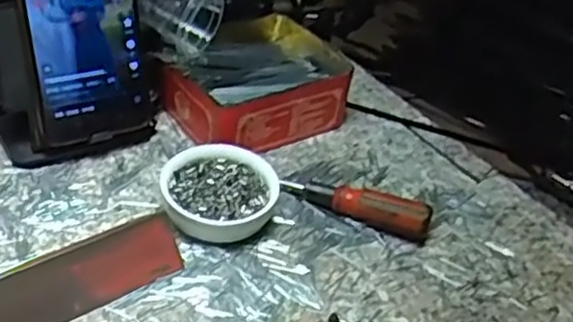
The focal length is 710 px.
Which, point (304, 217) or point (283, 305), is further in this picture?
point (304, 217)

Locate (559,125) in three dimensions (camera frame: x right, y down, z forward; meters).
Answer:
(0.216, -0.028, 0.591)

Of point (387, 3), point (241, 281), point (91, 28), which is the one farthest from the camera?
point (387, 3)

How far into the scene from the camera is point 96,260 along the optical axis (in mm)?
387

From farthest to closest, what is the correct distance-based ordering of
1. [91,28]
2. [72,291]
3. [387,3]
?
[387,3]
[91,28]
[72,291]

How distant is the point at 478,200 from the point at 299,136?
0.135m

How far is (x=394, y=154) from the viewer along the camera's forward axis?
54.4 cm

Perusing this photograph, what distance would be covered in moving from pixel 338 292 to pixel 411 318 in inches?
1.70

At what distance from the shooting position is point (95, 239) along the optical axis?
389mm

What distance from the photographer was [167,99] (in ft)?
1.724

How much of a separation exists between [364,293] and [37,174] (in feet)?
0.742

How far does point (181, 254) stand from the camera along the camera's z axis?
0.425 metres

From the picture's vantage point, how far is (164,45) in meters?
0.511

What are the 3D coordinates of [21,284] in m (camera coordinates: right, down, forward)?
(-0.138, 0.065, 0.362)

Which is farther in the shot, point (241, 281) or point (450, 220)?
point (450, 220)

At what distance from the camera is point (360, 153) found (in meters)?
0.536

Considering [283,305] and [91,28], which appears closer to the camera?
[283,305]

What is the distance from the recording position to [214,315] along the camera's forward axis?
393 mm

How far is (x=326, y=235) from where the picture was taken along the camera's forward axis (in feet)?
1.501

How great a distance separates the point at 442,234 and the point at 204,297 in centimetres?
16.7

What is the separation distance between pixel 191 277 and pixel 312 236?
87 millimetres

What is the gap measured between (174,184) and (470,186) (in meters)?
0.214

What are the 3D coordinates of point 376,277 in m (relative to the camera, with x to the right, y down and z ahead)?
(0.054, 0.070, 0.437)
